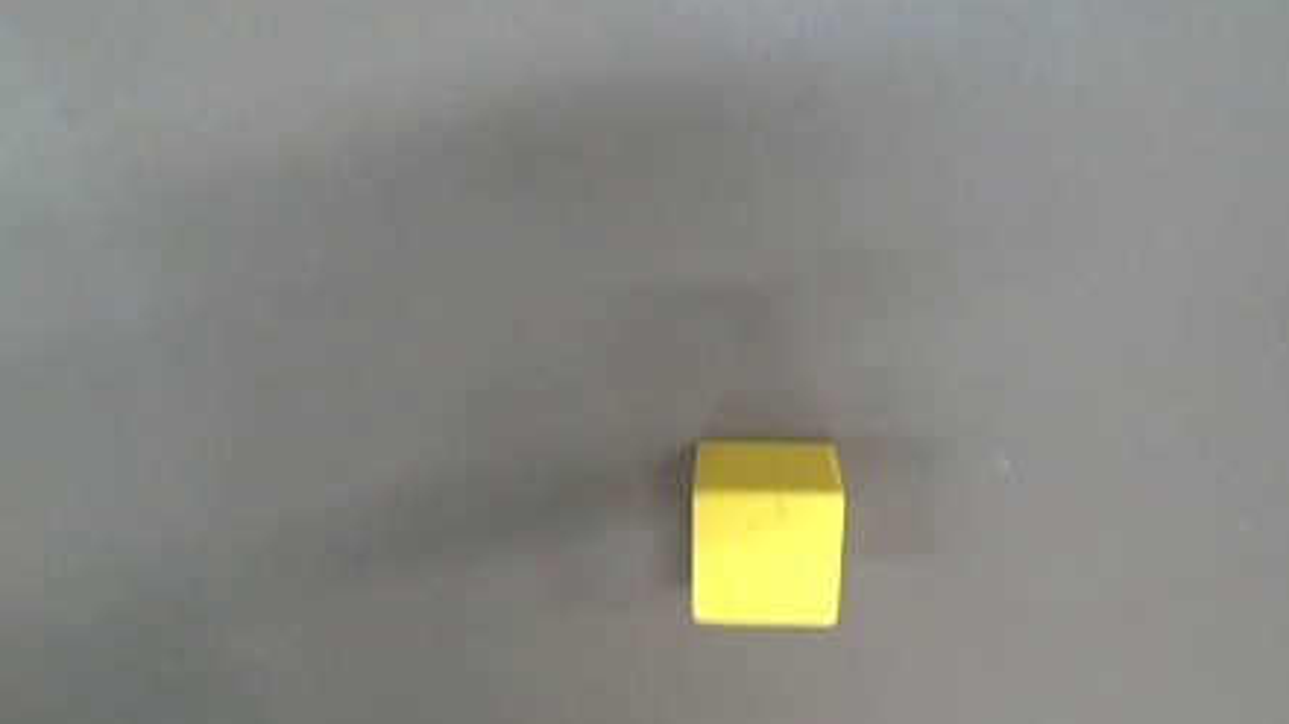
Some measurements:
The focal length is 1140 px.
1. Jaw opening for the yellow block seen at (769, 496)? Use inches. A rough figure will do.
about 2in
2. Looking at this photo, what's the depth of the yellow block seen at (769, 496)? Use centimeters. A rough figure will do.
about 38cm
